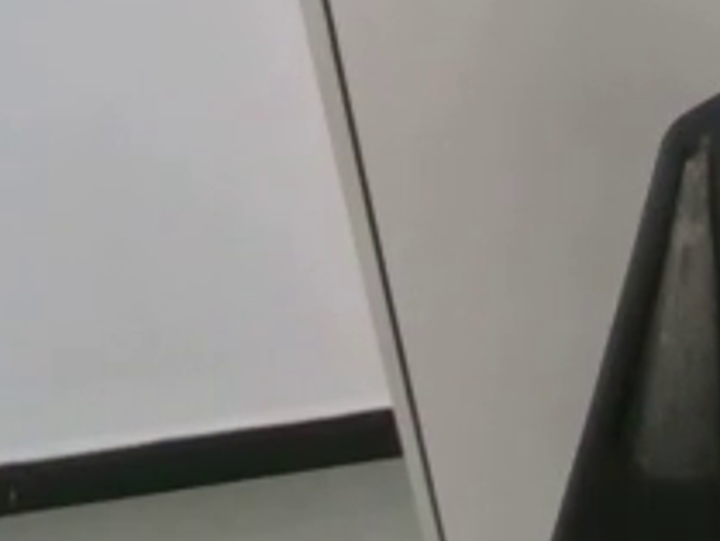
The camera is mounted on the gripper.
Next, the distance between the spot at pixel (167,466) and the spot at pixel (191,473). Use feet.
0.1 ft
How much distance separates the camera from the spot at pixel (263,284)?
A. 3.7 ft B. 2.2 ft C. 6.3 ft
A
How far does the camera sit from the spot at pixel (191,473)?
A. 4.3 ft B. 0.9 ft C. 2.0 ft
A
Now find how far the spot at pixel (391,528) is from the spot at pixel (704,36).
A. 2.6 ft B. 7.6 ft C. 4.4 ft D. 12.9 ft
A
What's the depth of the spot at pixel (125,349) in this frame?
A. 37.2 ft B. 17.5 ft C. 3.9 ft D. 8.3 ft
C
distance from camera to the spot at pixel (167,466)?
A. 2.0 ft B. 4.3 ft
B
